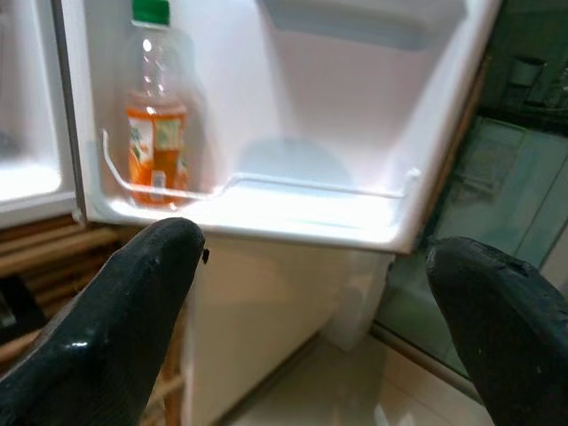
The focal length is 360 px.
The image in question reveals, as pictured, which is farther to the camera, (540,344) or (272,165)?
(272,165)

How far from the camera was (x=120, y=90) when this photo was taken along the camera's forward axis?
0.310 metres

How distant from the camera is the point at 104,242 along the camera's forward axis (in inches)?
17.52

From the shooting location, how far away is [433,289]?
9.9cm

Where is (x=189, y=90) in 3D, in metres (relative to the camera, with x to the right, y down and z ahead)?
(-0.089, -0.112, 0.335)

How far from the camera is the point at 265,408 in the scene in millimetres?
865

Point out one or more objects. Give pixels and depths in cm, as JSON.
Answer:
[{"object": "orange bottle", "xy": [156, 115], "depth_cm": 31.0}, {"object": "door shelf", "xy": [293, 209], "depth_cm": 36.9}]

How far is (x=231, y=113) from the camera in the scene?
0.344 m

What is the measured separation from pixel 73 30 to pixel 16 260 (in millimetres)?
253

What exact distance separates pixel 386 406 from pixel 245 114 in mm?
864

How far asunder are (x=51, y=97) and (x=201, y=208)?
0.173 meters

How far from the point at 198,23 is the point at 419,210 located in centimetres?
26.3

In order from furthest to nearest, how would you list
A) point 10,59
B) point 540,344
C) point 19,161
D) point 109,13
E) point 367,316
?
point 367,316 → point 19,161 → point 10,59 → point 109,13 → point 540,344

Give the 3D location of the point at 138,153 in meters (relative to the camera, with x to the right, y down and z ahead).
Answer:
(-0.126, -0.049, 0.308)

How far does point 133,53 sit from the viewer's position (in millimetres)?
310

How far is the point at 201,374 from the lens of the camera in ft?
2.199

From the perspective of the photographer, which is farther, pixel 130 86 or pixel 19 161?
pixel 19 161

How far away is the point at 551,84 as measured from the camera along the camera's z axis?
42.79 inches
